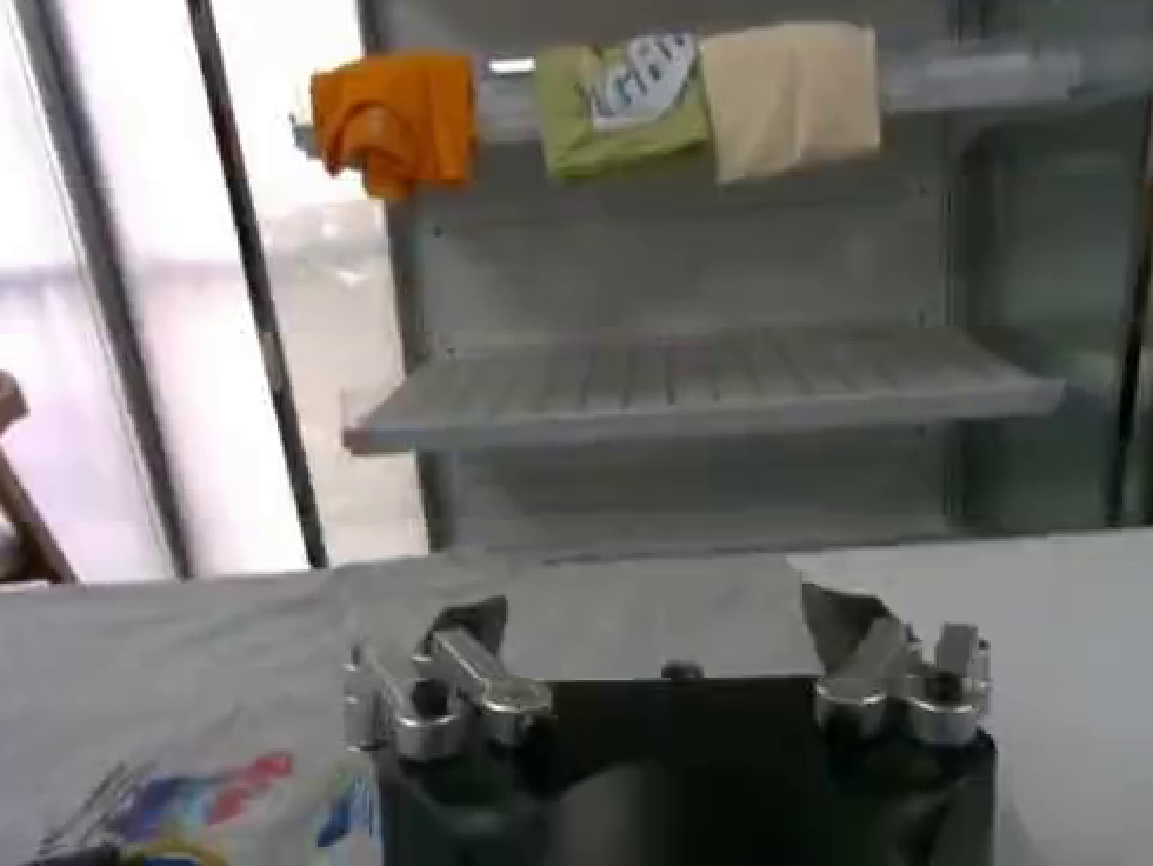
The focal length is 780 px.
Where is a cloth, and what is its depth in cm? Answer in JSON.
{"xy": [791, 74], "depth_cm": 85.9}
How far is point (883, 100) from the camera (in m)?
0.873
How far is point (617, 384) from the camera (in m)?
1.077
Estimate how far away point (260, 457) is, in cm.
167.1
